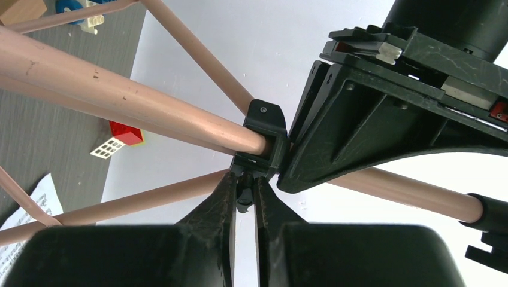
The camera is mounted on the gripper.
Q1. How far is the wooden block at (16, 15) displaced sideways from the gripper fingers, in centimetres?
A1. 20.5 to the left

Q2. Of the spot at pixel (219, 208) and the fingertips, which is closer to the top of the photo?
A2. the fingertips

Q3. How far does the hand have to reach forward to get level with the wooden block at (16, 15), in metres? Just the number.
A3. 0.155

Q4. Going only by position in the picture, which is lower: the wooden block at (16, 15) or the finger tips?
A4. the finger tips

